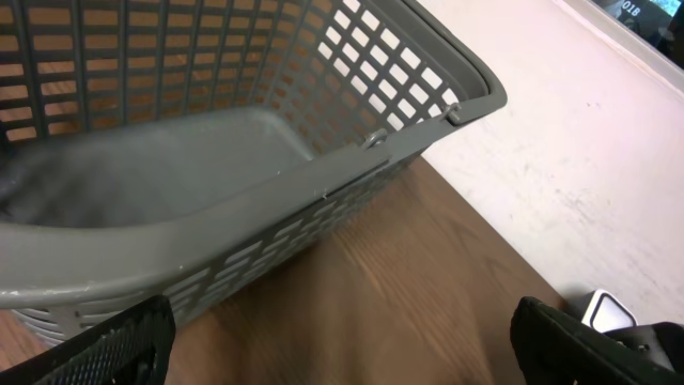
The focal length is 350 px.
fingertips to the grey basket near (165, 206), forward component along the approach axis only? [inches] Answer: Something like 10.0 inches.
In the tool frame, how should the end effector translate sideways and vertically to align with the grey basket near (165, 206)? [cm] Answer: You'd move 19.2 centimetres left and 10.4 centimetres down.
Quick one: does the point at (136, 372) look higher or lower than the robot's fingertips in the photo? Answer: The point at (136, 372) is lower in the photo.
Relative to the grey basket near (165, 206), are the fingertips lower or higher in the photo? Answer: In the photo, the fingertips appear lower than the grey basket near (165, 206).
